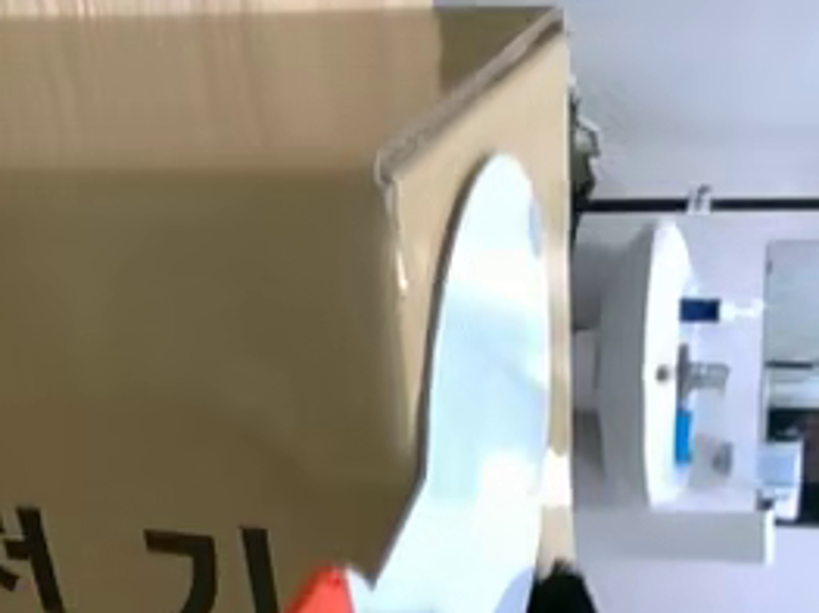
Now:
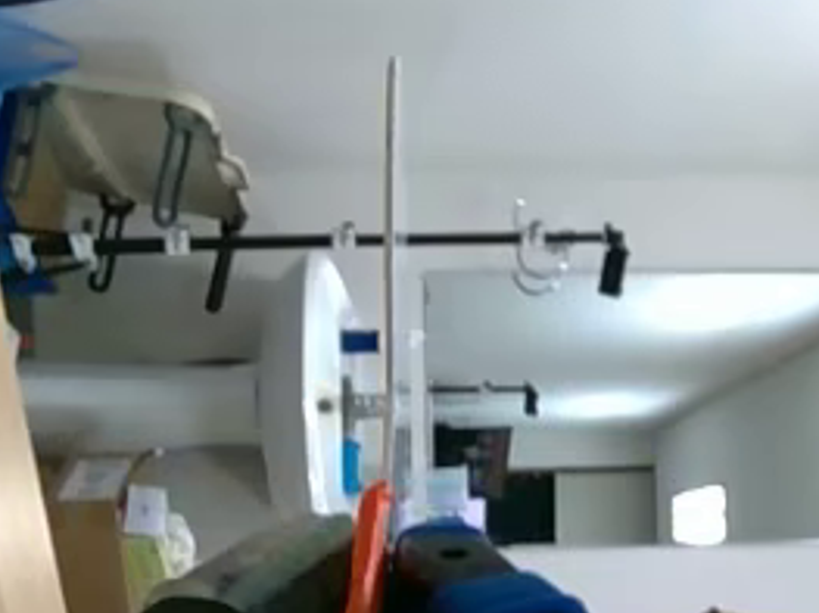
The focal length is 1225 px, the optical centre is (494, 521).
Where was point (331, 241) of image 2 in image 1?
[685, 204]
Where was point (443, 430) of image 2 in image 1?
[772, 407]
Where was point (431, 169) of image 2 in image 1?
[776, 136]
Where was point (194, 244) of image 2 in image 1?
hidden
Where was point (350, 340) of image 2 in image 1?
[689, 309]
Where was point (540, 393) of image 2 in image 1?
out of view
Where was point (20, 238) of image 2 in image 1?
hidden
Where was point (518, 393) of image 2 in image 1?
out of view
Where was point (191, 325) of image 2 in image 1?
hidden
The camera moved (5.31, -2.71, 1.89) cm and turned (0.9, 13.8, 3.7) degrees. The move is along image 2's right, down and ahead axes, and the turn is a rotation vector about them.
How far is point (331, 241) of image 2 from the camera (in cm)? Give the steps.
Match in image 1: (685, 204)
Lens distortion: small
Without the rotation = (685, 204) rotated by (-0.9, -13.8, -3.7) degrees = (368, 224)
Shift in x = 368 - 331 = 37 px
Pixels from centre = 368 - 494 = -126 px
Depth = (focal length · move right - pixels from centre · move ahead) / shift = (1225 · 5.31 - (-126) · 1.89) / 37 = (6504.75 - (-238.14)) / 37 = 6742.89 / 37 = 182.2 cm
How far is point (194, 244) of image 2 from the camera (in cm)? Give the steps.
Match in image 1: hidden, so can't triangulate
Estimated depth ≈ 180.9 cm
